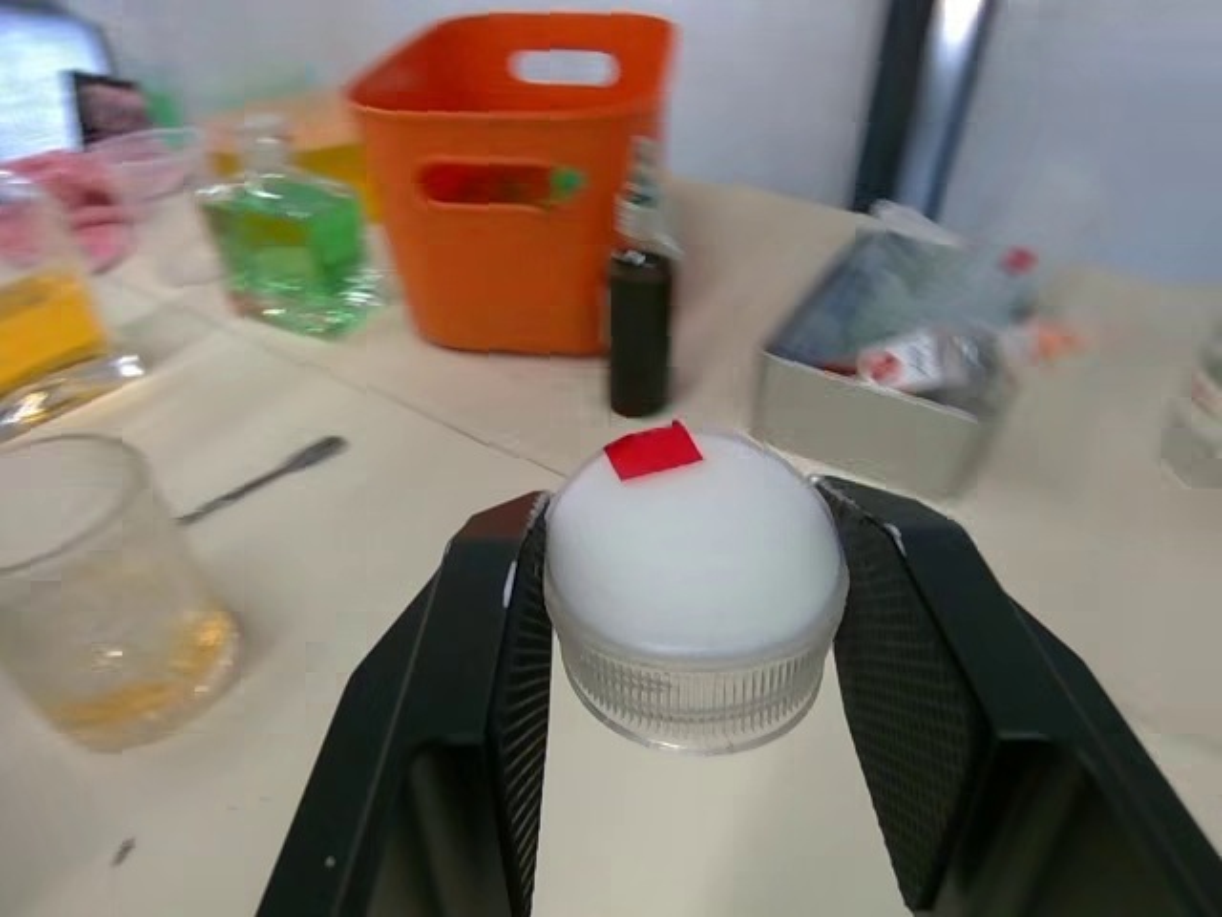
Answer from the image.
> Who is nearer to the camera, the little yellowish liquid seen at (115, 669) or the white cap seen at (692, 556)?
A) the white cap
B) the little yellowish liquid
A
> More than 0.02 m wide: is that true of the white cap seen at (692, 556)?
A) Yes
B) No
A
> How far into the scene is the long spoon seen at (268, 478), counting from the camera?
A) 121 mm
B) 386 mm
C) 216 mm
B
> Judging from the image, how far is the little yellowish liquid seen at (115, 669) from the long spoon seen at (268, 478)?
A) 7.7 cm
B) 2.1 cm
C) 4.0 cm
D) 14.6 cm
D
